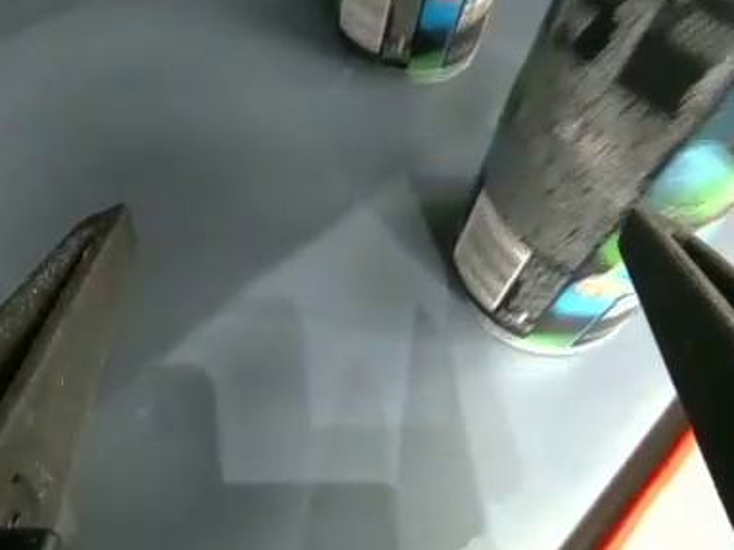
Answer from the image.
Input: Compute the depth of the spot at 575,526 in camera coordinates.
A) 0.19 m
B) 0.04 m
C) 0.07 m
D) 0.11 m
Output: A) 0.19 m
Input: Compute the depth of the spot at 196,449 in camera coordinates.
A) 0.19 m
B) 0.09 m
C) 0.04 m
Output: A) 0.19 m
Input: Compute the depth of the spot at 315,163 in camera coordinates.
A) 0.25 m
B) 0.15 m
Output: A) 0.25 m
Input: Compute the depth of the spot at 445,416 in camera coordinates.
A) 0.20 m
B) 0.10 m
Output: A) 0.20 m
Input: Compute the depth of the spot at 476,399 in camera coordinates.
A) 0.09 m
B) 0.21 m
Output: B) 0.21 m
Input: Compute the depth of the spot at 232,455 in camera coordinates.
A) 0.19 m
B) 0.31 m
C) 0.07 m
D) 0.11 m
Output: A) 0.19 m
